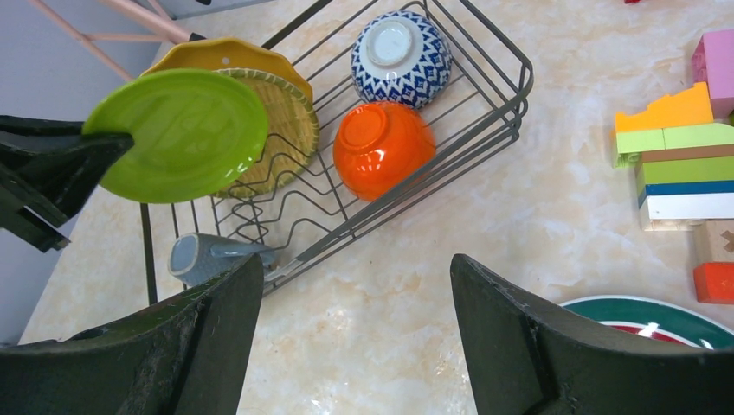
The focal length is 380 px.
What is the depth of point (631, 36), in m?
0.363
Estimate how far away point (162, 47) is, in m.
0.784
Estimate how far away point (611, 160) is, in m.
0.334
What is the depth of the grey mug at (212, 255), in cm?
36.4
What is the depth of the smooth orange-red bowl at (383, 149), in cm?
38.4
